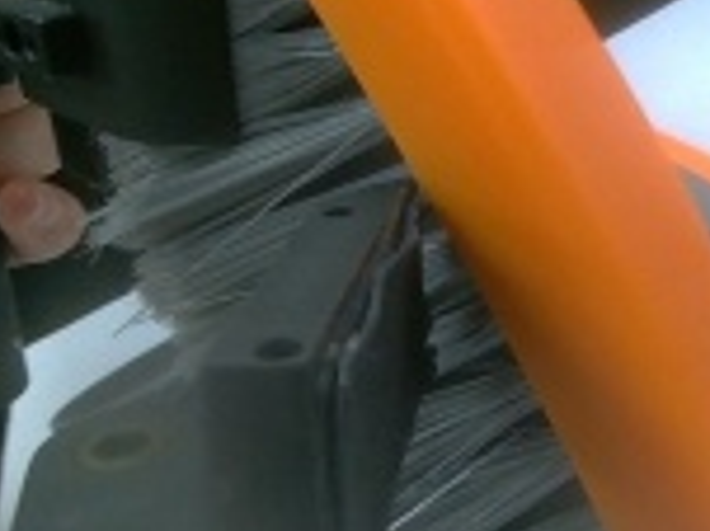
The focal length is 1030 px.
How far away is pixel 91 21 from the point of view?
13.5 cm

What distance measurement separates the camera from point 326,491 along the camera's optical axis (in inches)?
2.79

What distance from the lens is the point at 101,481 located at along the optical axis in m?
0.072

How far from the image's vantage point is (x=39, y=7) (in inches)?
5.56

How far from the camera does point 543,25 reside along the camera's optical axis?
0.297 feet

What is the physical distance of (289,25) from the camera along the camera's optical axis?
13.3 centimetres

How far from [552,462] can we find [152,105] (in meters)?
0.064

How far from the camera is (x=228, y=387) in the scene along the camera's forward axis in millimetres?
71

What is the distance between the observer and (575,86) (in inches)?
3.55

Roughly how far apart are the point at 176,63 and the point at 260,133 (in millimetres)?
14

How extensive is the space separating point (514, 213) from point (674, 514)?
3.1 centimetres

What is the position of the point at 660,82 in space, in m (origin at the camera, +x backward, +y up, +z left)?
(-0.469, 0.087, -0.146)

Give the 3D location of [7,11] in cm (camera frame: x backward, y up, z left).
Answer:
(-14.3, 3.3, 4.4)

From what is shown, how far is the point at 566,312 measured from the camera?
9.1 centimetres

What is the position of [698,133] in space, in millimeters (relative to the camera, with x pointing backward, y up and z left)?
(-408, 55, -143)
